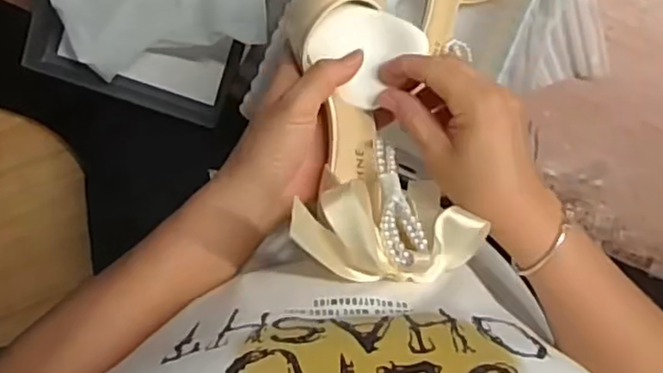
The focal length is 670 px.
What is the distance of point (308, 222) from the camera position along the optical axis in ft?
1.210

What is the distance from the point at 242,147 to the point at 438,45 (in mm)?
229

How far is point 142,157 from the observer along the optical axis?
636 mm

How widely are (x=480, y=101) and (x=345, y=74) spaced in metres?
0.086

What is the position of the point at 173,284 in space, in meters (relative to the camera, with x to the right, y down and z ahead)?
(-0.093, 0.057, 0.408)

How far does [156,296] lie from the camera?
0.405m

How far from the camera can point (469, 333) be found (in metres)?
0.332

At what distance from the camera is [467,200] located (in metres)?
0.418

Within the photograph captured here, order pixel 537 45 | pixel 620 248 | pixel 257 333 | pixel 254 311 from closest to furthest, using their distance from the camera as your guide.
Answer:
pixel 257 333 → pixel 254 311 → pixel 537 45 → pixel 620 248

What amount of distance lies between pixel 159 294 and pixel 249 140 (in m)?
0.106

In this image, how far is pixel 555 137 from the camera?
0.653m

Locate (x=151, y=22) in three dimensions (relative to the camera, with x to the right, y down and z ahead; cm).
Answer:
(-16.3, -15.0, 60.0)

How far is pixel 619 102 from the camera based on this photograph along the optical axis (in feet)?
2.095

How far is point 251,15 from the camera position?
1.888ft

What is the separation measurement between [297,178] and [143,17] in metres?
0.267

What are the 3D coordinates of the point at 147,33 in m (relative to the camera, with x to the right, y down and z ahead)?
(-0.168, -0.141, 0.607)

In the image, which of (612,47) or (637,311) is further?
(612,47)

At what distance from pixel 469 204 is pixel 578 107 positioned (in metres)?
0.291

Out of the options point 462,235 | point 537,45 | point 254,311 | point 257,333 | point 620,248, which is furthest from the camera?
point 620,248

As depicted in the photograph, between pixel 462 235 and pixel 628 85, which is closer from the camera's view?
pixel 462 235

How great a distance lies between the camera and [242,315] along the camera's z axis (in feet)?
1.179

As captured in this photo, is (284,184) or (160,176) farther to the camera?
(160,176)

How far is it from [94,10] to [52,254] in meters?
0.355
